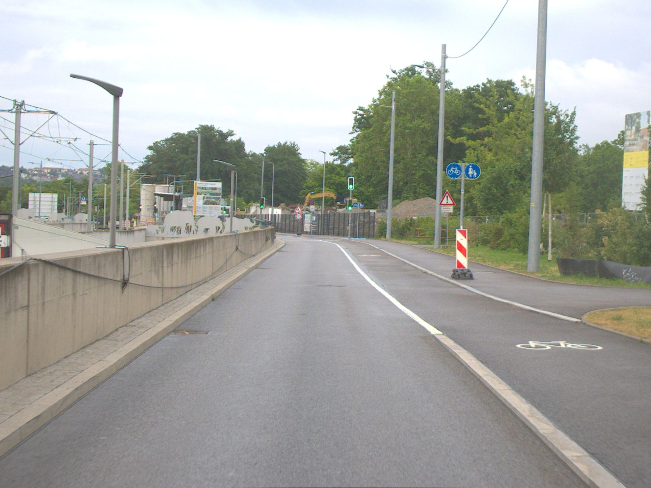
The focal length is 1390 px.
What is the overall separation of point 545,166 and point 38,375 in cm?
3924

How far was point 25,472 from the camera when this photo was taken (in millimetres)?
8416

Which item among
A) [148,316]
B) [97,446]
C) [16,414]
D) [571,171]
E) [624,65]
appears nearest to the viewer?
[97,446]

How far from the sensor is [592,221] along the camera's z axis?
173 feet

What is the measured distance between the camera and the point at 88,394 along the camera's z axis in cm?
1155

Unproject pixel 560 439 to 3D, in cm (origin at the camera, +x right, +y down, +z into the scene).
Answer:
(162, 134, 958)

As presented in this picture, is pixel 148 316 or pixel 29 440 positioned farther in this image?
pixel 148 316

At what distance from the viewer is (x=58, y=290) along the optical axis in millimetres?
12685

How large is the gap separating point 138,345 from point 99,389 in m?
3.37

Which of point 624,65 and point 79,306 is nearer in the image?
point 79,306

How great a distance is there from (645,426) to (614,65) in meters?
6.32

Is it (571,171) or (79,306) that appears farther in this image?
(571,171)

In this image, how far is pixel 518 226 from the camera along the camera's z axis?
64.9m

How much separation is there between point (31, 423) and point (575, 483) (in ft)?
12.3

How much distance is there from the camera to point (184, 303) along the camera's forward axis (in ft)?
73.3

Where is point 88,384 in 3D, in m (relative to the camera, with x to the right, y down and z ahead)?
(-1.97, 1.17, 11.65)

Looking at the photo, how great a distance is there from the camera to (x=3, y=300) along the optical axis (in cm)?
1061

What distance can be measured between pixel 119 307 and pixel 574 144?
3557cm

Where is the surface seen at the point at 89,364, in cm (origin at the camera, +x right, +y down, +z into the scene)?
(-222, 113, 1317)

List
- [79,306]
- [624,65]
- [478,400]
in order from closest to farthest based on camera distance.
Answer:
[478,400] < [79,306] < [624,65]

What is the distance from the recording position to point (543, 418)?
10577 millimetres

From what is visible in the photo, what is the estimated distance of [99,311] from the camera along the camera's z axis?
48.9 ft

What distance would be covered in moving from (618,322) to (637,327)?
0.84 m
